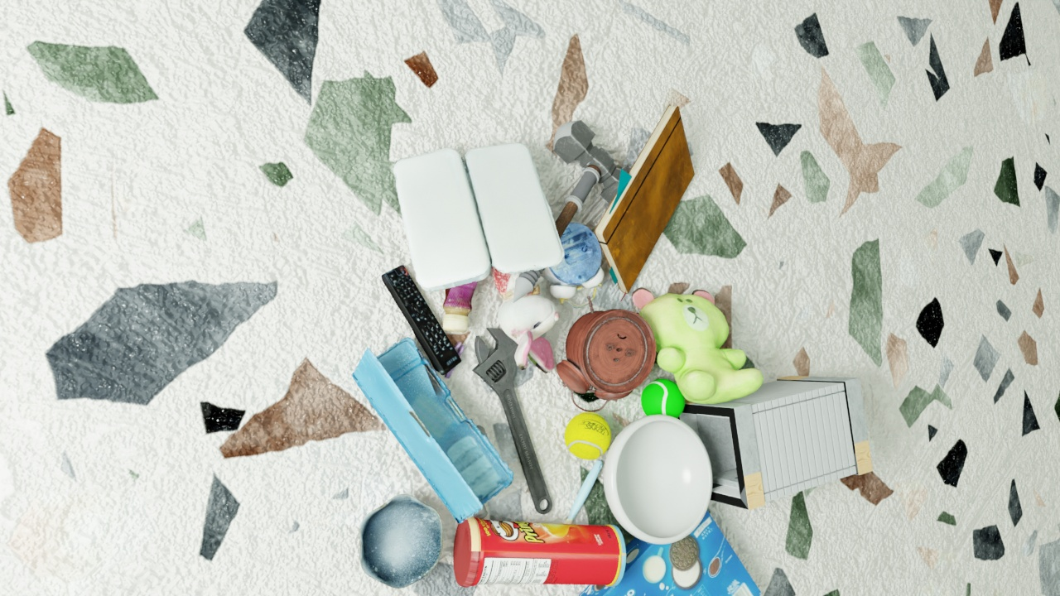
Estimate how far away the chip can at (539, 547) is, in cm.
100.0
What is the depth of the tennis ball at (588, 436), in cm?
106.6
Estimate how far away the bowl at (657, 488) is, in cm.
108.2
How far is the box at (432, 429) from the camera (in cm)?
91.6
